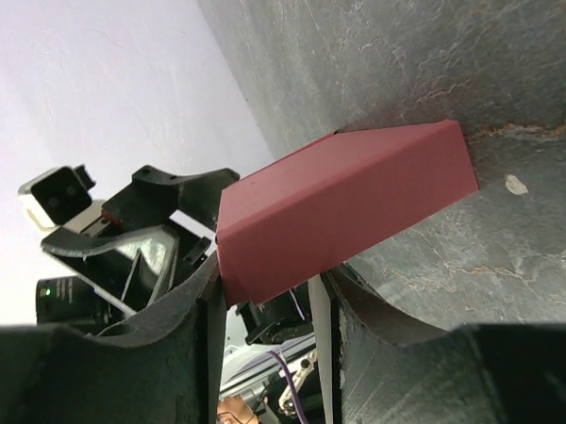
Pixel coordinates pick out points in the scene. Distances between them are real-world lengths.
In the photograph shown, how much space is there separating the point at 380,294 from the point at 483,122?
279 mm

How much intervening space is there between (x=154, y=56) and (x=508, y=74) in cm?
74.8

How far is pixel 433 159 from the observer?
0.114 metres

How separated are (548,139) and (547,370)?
0.227 ft

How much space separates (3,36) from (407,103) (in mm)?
829

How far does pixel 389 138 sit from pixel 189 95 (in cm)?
67.5

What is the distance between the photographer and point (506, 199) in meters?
0.107

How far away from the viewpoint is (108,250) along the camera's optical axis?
0.823 feet

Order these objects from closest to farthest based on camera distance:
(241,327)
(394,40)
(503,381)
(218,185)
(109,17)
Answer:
(503,381) < (394,40) < (218,185) < (241,327) < (109,17)

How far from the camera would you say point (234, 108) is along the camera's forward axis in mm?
750

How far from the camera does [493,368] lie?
34 millimetres

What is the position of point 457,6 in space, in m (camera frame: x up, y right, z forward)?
(0.050, 0.042, 0.089)

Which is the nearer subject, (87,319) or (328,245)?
(328,245)

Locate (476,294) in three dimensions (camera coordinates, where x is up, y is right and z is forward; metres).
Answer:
(-0.035, 0.081, 0.155)

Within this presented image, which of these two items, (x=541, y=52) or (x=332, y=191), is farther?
(x=332, y=191)

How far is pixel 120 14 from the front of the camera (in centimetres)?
69.0

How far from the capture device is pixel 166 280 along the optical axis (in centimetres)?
23.9

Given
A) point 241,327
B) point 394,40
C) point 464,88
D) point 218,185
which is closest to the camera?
point 464,88

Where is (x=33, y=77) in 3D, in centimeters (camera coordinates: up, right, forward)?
(25.7, -47.7, 68.7)

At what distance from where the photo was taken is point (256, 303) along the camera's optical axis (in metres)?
0.118

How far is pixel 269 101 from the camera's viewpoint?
0.422 m

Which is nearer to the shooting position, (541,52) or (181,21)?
(541,52)

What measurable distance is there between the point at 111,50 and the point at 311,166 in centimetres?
71.0
